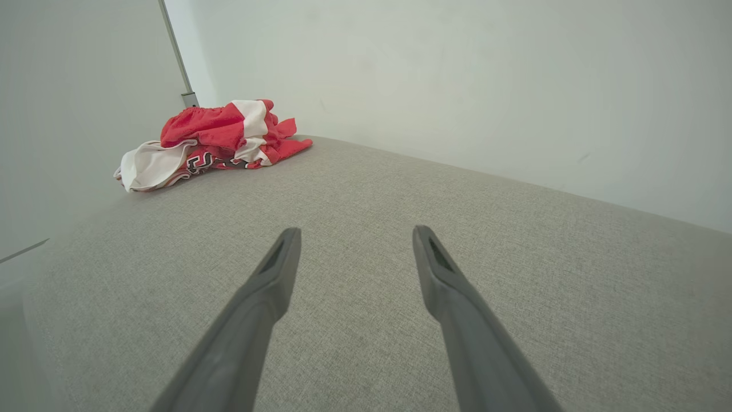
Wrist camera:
Query: Is the surface at [448, 302] in front of the surface at [378, 216], as seen from the camera?
Result: yes
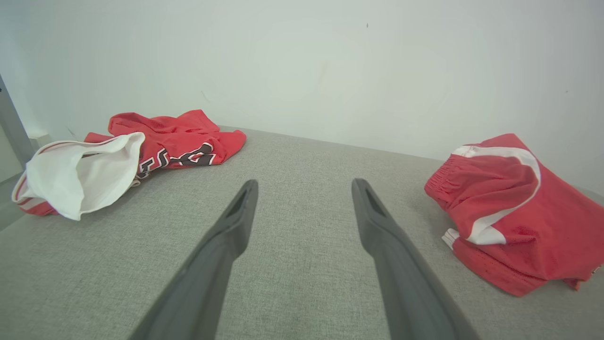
Query: Is the surface at [504, 23] in front of the surface at [424, 232], as seen from the camera?
Result: no
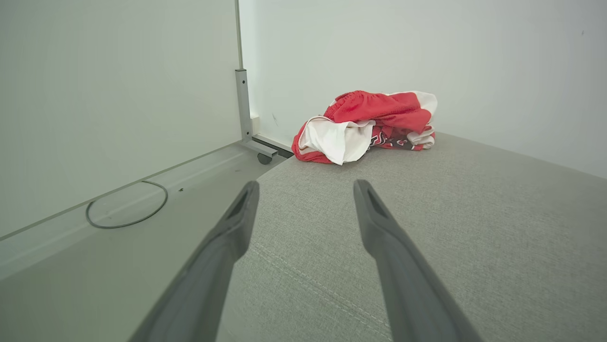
Query: Is the surface at [108, 165] in front of the surface at [207, 41], as seen from the camera?
Result: yes
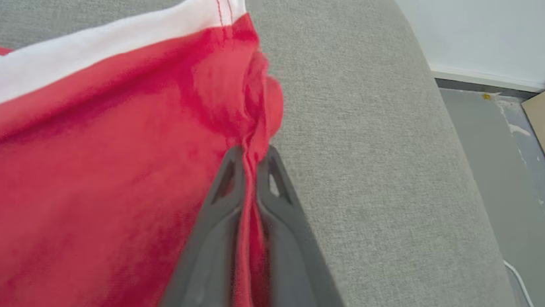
Query: Is the surface at [85, 61] in front of the surface at [497, 300], as seen from the camera?
Result: yes
